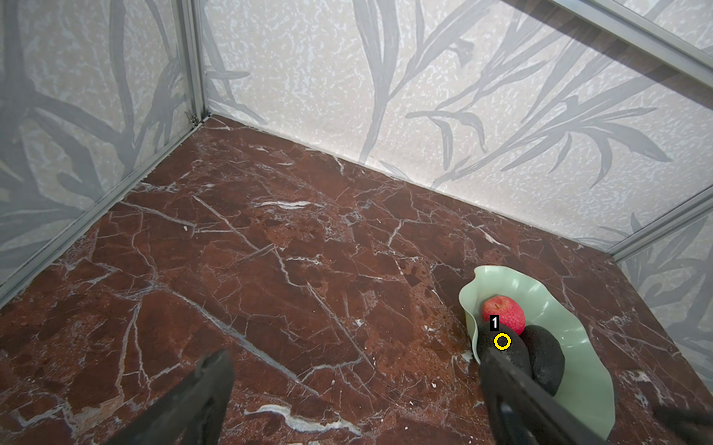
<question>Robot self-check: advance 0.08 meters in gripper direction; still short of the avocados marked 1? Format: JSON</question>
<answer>{"value": true}</answer>
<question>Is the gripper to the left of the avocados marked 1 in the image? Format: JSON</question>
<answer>{"value": true}</answer>
